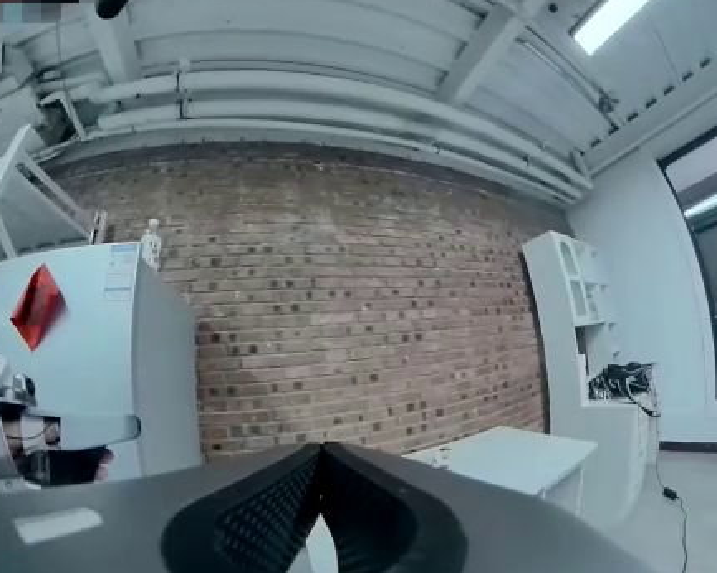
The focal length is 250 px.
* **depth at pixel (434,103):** 1.262 m
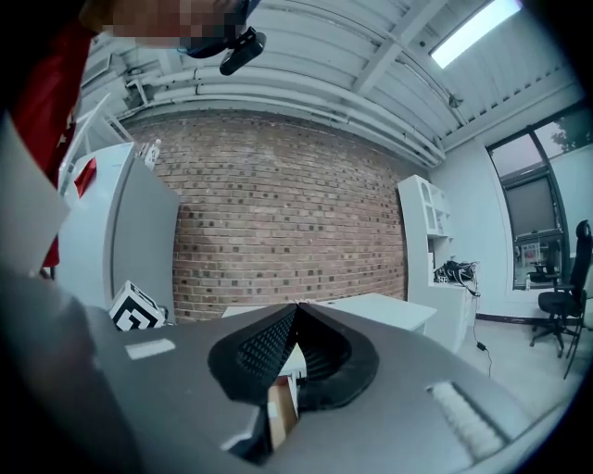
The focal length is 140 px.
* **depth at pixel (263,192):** 1.016 m
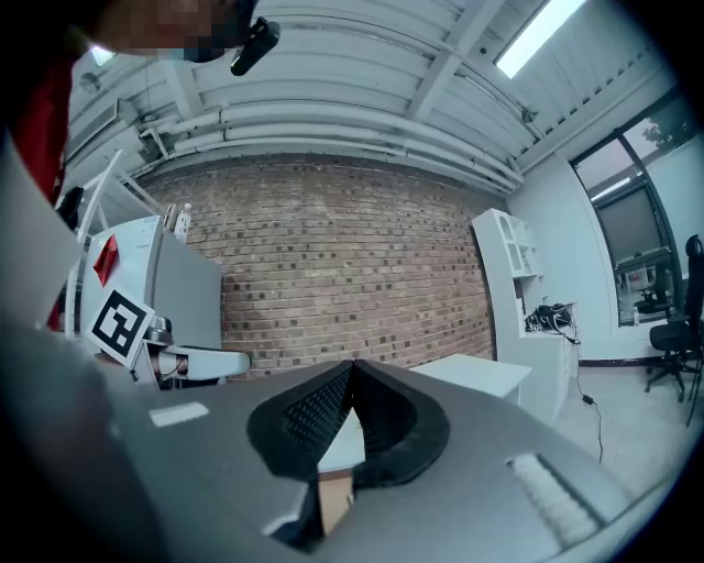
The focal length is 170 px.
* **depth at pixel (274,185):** 1.086 m
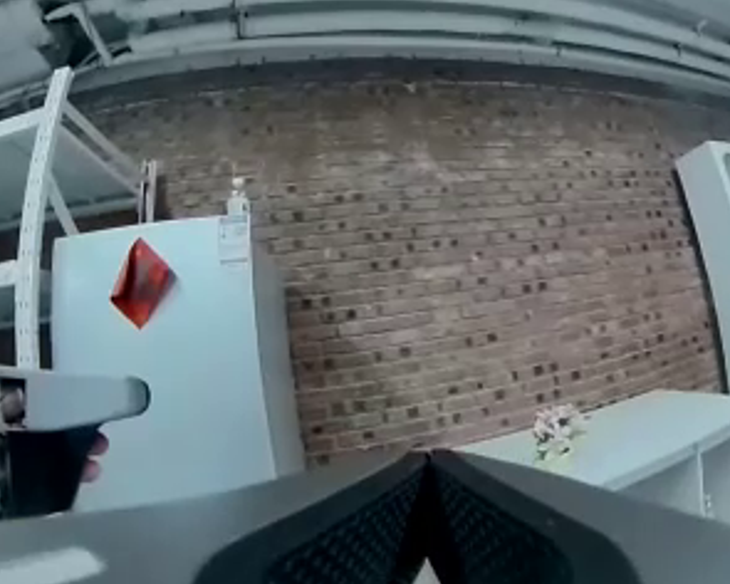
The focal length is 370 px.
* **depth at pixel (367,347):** 1.409 m
